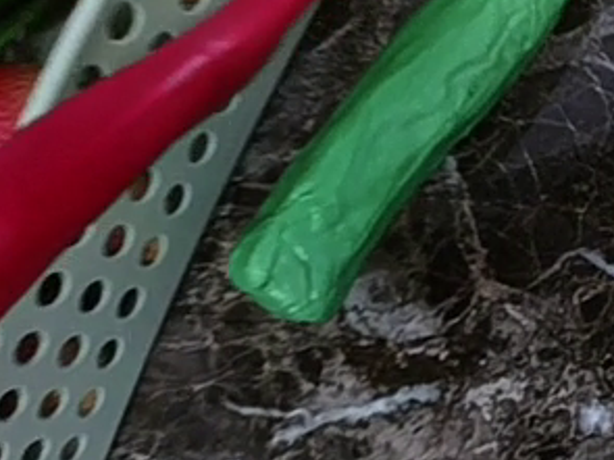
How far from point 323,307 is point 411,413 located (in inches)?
1.42

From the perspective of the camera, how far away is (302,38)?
0.686 feet

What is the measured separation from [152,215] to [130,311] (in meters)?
0.03

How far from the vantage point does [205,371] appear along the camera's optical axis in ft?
0.65

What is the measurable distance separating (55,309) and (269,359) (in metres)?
0.06

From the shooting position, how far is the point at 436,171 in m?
0.18

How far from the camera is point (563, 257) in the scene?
16.4 cm

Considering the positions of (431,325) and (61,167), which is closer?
(61,167)

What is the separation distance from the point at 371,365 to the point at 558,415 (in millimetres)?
49

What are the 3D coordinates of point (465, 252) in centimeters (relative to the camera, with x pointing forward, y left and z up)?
(17.5, -3.9, -0.5)

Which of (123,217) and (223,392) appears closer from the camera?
(123,217)

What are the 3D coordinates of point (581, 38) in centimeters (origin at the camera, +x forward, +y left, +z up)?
(17.4, -7.1, 5.2)

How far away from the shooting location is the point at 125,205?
0.17 m

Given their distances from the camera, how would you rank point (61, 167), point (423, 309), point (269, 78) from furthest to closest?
1. point (269, 78)
2. point (423, 309)
3. point (61, 167)

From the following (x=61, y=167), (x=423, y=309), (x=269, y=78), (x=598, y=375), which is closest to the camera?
(x=61, y=167)

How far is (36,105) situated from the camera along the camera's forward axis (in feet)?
0.42

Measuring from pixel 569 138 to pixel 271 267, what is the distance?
3.17 inches

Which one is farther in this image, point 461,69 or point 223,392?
point 223,392

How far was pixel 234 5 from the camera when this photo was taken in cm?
9.9

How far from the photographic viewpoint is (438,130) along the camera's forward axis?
0.529ft

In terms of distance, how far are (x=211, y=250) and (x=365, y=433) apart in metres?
0.07

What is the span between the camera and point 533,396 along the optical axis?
16.0 cm

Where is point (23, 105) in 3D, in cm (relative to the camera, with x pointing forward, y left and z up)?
(16.4, 6.9, 3.2)
